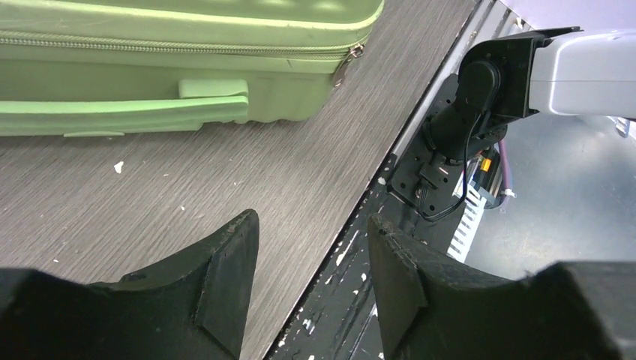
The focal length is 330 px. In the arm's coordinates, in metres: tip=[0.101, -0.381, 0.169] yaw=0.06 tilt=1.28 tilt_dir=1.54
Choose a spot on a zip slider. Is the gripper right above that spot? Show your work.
Zip slider: pixel (356, 50)
Where the gripper would land: (261, 265)
Offset right in the image: about 0.035 m
Offset up in the image: about 0.127 m
Image right, in the arm's axes = (cos(yaw), sin(yaw)) = (cos(0.06), sin(0.06)) = (0.998, 0.060)
Image up, in the arm's axes = (-sin(yaw), cos(yaw)) = (-0.060, 0.998)
Move = offset right * image right + offset up * image up = 0.035 * (0.998, 0.060) + 0.127 * (-0.060, 0.998) = (0.027, 0.129) m
Target = tip + move = (0.101, -0.381) + (0.027, 0.129) = (0.128, -0.252) m
Length of the move = sqrt(0.027^2 + 0.129^2) = 0.132 m
Lined up (within 0.02 m)? 0.132 >= 0.02, so no
